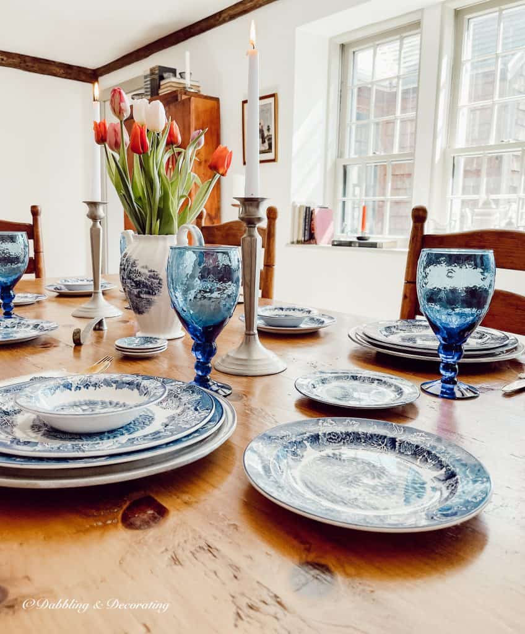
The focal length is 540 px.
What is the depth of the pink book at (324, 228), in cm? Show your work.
Edges: (322, 206), (322, 245)
True size ≈ 26.9 cm
Apparent size = 245 - 206 = 39 px
Depth = focal length · true size / apparent size = 540 · 26.9 / 39 = 372.5 cm
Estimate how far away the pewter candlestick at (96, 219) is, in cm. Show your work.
Edges: (103, 201), (92, 319)
True size ≈ 27.0 cm
Apparent size = √((103 - 92)² + (319 - 201)²) = 119 px
Depth = focal length · true size / apparent size = 540 · 27.0 / 119 = 122.5 cm
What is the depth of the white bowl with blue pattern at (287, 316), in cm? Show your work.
Edges: (257, 312), (316, 314)
True size ≈ 12.9 cm
Apparent size = √((316 - 257)² + (314 - 312)²) = 59 px
Depth = focal length · true size / apparent size = 540 · 12.9 / 59 = 118.1 cm
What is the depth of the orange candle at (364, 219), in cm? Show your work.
Edges: (364, 205), (363, 233)
True size ≈ 18.9 cm
Apparent size = √((364 - 363)² + (233 - 205)²) = 28 px
Depth = focal length · true size / apparent size = 540 · 18.9 / 28 = 364.5 cm
